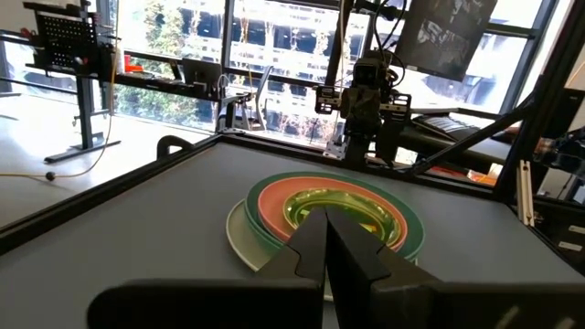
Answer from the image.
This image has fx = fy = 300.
Camera distance of the pink plate located at (x=267, y=203) (cm)? Return JSON. -> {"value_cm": 41}
Could you estimate how far pixel (x=94, y=40) is from the camera (cm)? Return JSON. -> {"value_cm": 190}
Who's farther from the camera here, pixel (x=196, y=85) or pixel (x=103, y=112)? Return JSON. -> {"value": "pixel (x=103, y=112)"}
Okay, pixel (x=424, y=59) versus pixel (x=461, y=277): which one's closer to the camera? Return JSON. -> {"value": "pixel (x=461, y=277)"}
camera to pixel (x=35, y=167) distance pls
Report lengths in cm. Return JSON. -> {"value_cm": 222}
What's the z-distance of pixel (x=181, y=286) from the camera (cm)? Return JSON. -> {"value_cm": 3}
